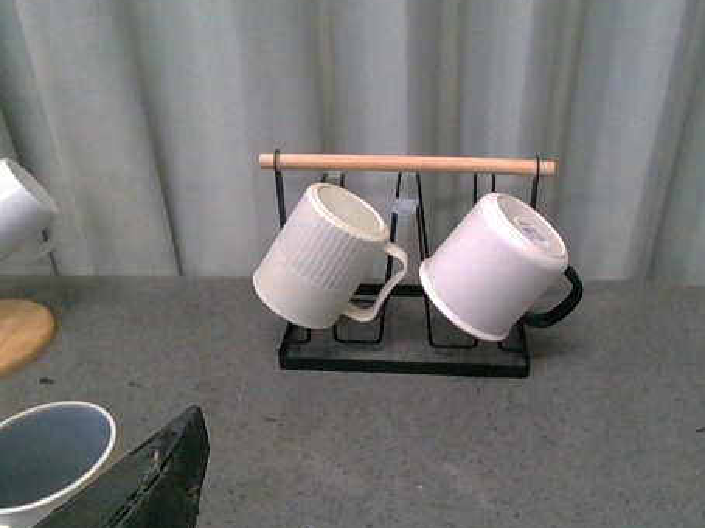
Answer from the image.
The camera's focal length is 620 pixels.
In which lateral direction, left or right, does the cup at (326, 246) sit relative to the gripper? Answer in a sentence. Aligning the TCP with the cup at (326, 246) requires a shift to the left.
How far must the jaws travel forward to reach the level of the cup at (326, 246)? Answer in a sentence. In the gripper's forward direction, the gap from the tips to the cup at (326, 246) measures 35.0 cm.
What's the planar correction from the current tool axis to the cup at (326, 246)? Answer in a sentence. The sideways and vertical offset from the gripper's axis to the cup at (326, 246) is 6.4 cm to the left and 14.3 cm down.
